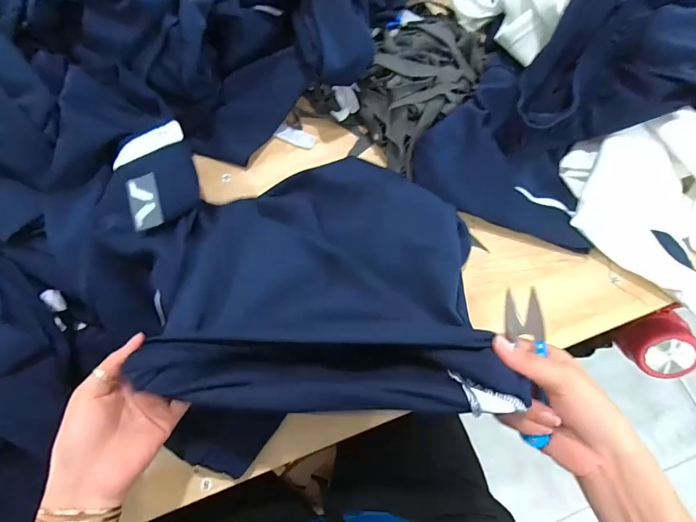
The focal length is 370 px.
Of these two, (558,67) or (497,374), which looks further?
(558,67)

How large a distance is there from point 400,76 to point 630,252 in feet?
1.112

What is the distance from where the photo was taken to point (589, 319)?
0.418 meters

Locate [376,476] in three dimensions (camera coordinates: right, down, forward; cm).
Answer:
(3.6, 27.0, 46.3)

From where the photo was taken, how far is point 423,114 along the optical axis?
45.7 centimetres

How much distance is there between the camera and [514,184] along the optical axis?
0.432m

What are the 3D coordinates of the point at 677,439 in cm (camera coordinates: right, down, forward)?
(95.6, 51.9, 107.5)

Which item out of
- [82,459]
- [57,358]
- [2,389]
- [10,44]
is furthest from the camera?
[10,44]

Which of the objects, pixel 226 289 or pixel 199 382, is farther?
pixel 226 289

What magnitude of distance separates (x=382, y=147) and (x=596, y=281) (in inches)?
11.92

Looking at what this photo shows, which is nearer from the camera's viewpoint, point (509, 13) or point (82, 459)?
point (82, 459)

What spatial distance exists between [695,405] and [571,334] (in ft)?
3.562

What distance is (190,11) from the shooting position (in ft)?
1.354

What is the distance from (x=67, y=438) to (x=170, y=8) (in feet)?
1.409

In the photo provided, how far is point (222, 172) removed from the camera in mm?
483

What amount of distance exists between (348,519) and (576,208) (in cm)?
42.1

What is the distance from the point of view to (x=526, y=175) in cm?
43.2

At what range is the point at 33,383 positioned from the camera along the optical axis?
0.338 metres

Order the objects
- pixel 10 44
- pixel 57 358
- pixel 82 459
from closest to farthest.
1. pixel 82 459
2. pixel 57 358
3. pixel 10 44

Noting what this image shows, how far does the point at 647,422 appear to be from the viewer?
1.093m

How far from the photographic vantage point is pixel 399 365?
0.309m

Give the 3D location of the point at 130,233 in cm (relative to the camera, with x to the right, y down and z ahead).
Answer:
(-21.7, -2.8, 36.9)

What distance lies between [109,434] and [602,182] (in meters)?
0.539
